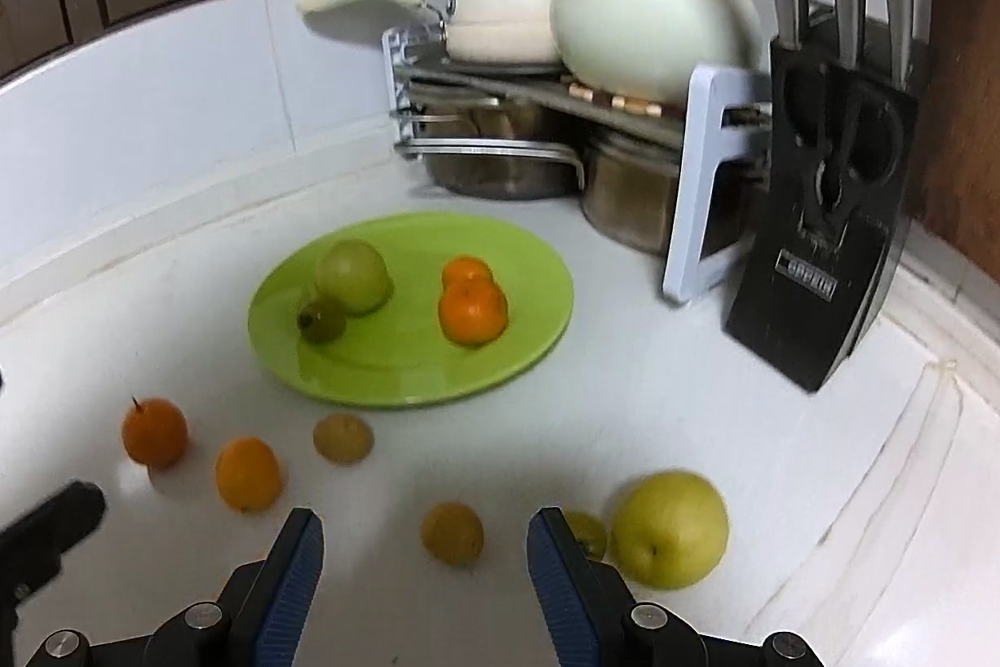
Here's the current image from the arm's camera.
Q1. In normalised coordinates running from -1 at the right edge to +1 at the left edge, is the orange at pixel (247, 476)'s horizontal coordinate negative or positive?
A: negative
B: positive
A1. B

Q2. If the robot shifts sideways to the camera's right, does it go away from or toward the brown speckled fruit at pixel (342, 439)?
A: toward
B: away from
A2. B

